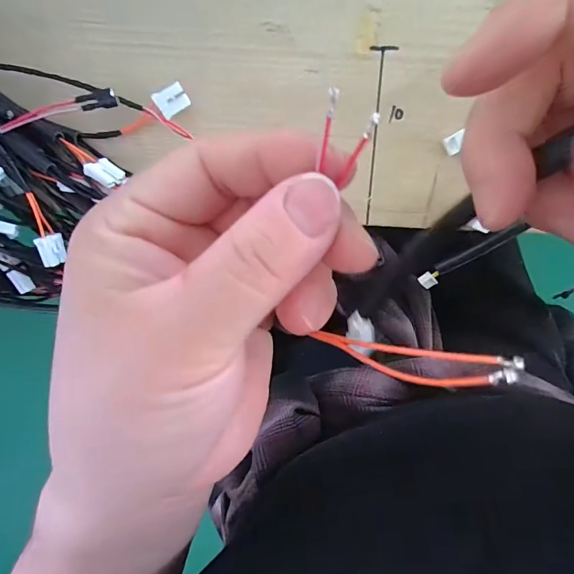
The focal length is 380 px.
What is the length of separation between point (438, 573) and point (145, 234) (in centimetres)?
23.1

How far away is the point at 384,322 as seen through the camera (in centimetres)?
30.7

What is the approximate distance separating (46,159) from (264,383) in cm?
19.8

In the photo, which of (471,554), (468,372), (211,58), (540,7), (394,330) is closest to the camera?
(540,7)

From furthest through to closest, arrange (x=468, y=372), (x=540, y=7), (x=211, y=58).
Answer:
(x=468, y=372) → (x=211, y=58) → (x=540, y=7)

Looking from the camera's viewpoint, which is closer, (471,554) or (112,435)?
(112,435)

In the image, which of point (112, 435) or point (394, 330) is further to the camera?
point (394, 330)

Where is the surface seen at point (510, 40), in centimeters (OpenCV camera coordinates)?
(4.6, -5.1, 7.7)

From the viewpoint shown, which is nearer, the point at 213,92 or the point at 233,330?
the point at 233,330

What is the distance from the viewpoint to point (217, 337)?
8.6 centimetres

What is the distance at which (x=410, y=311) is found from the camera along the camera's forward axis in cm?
31.1

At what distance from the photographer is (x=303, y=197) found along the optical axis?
0.089 metres

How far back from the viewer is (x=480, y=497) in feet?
0.719

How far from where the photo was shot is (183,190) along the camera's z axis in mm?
101

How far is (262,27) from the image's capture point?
227 millimetres

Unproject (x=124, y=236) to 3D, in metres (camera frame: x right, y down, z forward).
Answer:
(-0.042, -0.013, 0.100)

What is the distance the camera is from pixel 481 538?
210 mm

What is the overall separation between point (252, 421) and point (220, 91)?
7.74 inches

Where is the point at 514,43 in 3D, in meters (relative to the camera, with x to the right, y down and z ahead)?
(0.047, -0.050, 0.077)

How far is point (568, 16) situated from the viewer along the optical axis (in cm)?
7.3

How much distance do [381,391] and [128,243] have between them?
0.729 feet

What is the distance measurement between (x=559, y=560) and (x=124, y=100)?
34.3cm

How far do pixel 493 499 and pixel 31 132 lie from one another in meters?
0.340
